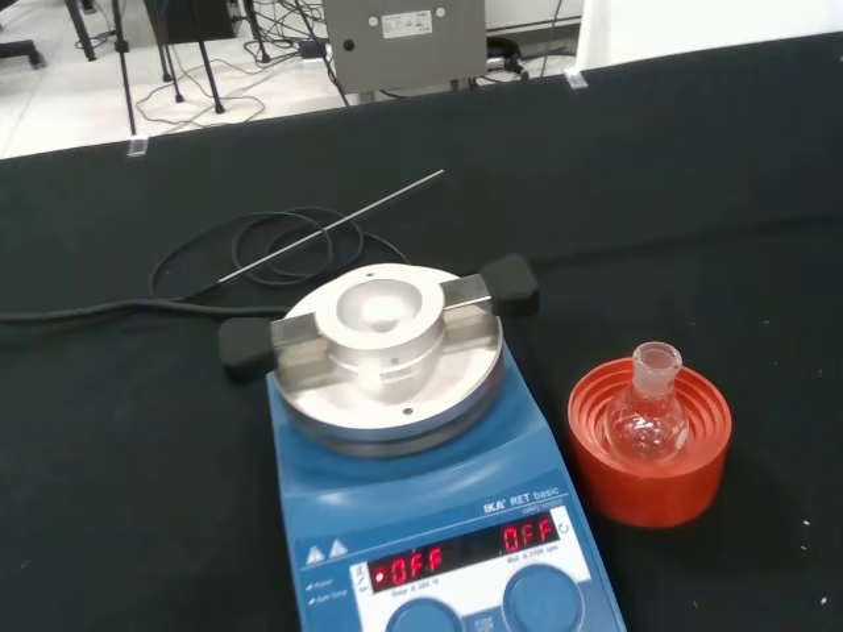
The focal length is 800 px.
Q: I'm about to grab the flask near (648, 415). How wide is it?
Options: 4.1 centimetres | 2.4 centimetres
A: 4.1 centimetres
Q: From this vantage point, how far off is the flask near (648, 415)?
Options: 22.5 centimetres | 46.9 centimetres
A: 46.9 centimetres
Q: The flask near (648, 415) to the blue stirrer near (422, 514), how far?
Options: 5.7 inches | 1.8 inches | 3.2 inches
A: 5.7 inches
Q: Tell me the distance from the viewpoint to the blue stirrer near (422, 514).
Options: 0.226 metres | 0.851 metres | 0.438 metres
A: 0.438 metres
